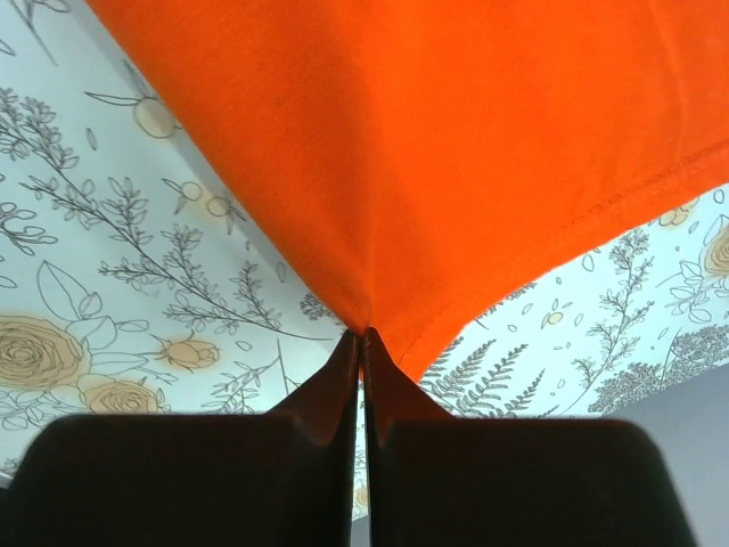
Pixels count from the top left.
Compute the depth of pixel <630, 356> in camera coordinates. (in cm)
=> 24.5 cm, roughly.
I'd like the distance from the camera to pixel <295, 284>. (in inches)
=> Roughly 6.5 in from the viewpoint.
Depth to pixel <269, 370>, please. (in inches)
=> Pixel <269, 370> sits about 7.5 in away.
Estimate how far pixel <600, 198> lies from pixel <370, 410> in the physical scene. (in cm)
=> About 13.3 cm.
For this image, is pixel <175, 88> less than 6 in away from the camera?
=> yes
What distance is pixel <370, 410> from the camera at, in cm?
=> Depth: 8.3 cm.
